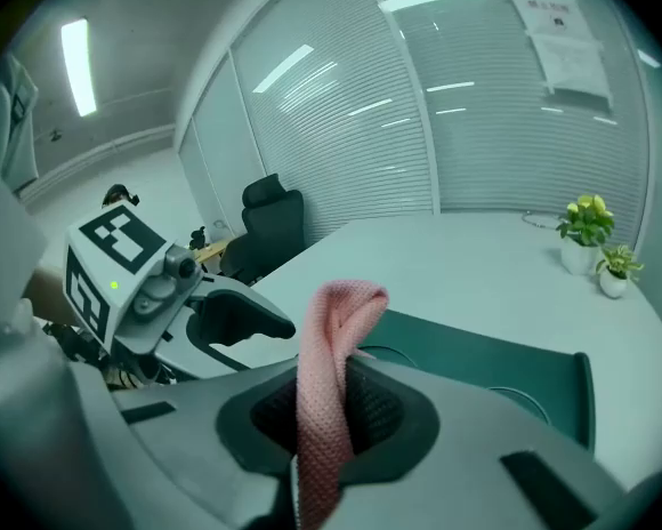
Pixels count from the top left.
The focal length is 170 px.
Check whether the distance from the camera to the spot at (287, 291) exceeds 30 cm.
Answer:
Yes
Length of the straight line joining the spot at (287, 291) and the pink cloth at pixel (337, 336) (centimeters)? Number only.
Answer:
35.0
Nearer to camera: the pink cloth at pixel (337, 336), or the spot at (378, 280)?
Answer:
pink cloth at pixel (337, 336)
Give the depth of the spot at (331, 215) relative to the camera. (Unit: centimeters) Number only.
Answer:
100.5
